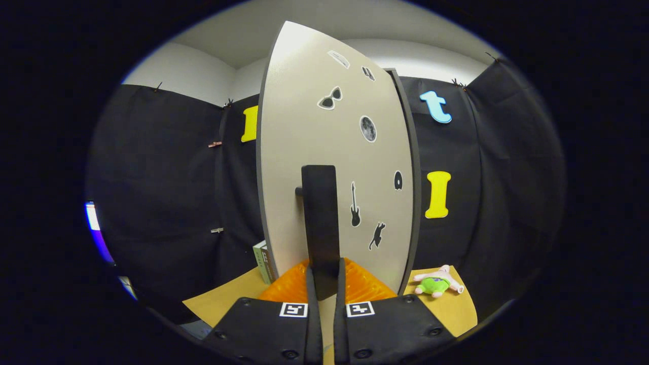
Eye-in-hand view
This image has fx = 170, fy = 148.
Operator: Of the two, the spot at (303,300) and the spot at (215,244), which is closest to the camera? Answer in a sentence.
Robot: Of the spot at (303,300) and the spot at (215,244), the shallower in depth is the spot at (303,300).
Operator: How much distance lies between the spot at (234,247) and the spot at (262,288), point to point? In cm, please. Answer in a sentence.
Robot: The Euclidean distance from the spot at (234,247) to the spot at (262,288) measures 57.4 cm.
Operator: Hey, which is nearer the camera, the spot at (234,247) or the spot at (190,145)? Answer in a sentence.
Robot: Of the spot at (234,247) and the spot at (190,145), the camera is closer to the spot at (190,145).
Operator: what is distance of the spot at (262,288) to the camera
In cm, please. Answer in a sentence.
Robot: Along the camera's viewing axis, the spot at (262,288) is 54.7 cm out.
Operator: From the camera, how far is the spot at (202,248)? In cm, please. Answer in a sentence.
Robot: From the lens, the spot at (202,248) is about 77.0 cm away.
